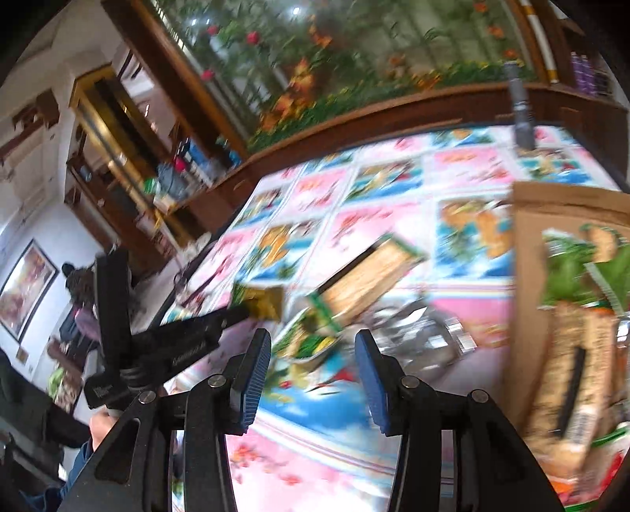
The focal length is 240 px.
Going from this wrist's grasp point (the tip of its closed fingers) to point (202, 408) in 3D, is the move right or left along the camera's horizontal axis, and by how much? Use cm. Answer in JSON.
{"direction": "left", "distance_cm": 3.4}

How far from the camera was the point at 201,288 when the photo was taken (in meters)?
0.411

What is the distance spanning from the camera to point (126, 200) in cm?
266.3

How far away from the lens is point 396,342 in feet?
0.509

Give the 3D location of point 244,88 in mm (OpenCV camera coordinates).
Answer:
(-392, -1074, 1079)

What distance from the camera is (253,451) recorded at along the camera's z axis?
16.2 centimetres

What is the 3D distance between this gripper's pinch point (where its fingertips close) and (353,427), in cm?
8.3

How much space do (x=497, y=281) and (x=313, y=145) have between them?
1222 millimetres

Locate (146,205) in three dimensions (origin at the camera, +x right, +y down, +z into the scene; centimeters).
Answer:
(-155.6, -62.6, 184.1)

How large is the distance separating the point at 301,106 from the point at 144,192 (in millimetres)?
1578

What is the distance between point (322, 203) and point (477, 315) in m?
0.309

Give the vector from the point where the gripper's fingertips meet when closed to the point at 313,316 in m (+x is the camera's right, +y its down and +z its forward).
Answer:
(0.001, 0.005, 0.097)

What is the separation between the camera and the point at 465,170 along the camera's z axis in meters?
0.278

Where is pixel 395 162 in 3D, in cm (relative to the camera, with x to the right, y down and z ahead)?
(15.3, -19.9, 38.7)

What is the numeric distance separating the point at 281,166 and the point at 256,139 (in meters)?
0.258

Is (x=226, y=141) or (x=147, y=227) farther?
(x=147, y=227)

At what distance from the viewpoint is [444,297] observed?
0.181m

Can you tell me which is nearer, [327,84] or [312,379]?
[312,379]

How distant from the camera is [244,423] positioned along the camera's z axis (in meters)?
0.065

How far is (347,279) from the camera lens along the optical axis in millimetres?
223

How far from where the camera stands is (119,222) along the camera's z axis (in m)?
2.469

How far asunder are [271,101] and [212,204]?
78.1 centimetres

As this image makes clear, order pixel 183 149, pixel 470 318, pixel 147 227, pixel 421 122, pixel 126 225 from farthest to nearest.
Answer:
pixel 147 227 → pixel 126 225 → pixel 183 149 → pixel 421 122 → pixel 470 318

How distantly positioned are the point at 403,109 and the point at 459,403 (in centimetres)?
120.6

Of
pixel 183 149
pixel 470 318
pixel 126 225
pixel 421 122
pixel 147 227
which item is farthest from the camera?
pixel 147 227

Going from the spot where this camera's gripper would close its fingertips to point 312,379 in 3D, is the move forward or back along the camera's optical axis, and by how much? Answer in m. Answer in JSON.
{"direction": "forward", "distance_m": 0.063}

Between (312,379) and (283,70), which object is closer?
(312,379)
